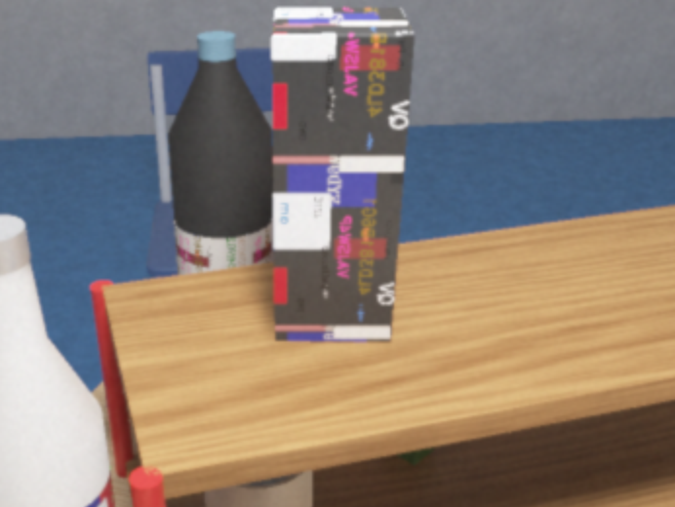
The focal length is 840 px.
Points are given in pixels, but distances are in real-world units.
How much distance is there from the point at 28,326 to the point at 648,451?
514mm

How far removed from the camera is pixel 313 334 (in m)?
0.529

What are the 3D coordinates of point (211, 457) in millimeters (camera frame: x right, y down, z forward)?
(-66, 106, 430)

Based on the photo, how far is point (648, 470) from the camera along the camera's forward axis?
67.3cm

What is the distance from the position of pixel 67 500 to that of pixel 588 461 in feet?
1.410

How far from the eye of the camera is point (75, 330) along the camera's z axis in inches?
98.64

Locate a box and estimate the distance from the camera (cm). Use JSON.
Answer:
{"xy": [338, 170], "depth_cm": 48.1}

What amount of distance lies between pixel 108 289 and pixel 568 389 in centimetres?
31.2

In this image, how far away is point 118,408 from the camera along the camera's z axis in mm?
628

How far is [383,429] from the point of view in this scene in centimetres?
45.7

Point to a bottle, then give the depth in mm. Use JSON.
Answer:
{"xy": [39, 484], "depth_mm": 402}

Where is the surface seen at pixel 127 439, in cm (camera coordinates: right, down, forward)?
(-16.6, 14.7, 64.5)

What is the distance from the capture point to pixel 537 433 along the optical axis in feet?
2.324

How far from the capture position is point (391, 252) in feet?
1.658

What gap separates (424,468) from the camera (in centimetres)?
66.3
